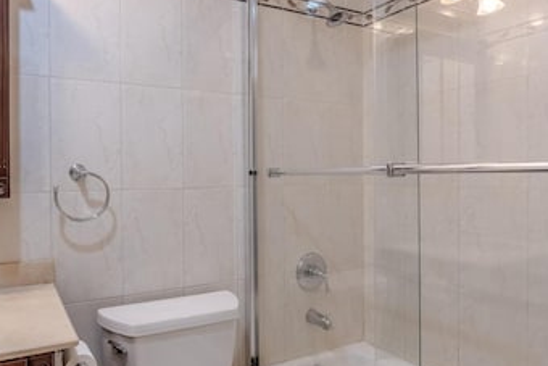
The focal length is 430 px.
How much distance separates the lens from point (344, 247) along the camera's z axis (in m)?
1.77

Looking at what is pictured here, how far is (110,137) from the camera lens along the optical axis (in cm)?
142

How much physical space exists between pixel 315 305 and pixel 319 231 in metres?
0.30

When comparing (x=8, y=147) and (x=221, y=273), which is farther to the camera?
(x=221, y=273)

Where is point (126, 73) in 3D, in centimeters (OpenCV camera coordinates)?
(-53, -39, 146)

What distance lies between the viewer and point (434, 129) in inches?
70.3

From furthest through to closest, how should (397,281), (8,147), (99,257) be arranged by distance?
(397,281) > (99,257) > (8,147)

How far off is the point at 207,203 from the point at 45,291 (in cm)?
67

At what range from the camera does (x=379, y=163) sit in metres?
1.60

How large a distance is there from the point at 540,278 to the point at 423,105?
0.71 meters

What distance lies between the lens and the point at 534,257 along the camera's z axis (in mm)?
1560

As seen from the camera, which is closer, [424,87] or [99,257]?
[99,257]

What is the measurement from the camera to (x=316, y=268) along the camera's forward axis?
1777 mm

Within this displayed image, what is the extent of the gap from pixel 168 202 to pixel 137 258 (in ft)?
0.77

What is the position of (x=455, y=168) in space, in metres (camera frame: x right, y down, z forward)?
(0.47, -0.04, 1.25)

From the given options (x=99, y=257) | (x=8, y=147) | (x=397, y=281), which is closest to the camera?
(x=8, y=147)

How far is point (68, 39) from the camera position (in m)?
1.34

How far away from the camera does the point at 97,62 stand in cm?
139

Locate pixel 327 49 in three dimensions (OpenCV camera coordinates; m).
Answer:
(0.20, -0.54, 1.80)

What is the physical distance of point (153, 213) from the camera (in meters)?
1.52

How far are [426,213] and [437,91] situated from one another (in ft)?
1.55

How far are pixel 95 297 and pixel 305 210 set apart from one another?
87 centimetres

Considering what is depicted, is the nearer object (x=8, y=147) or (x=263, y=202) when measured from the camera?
(x=8, y=147)
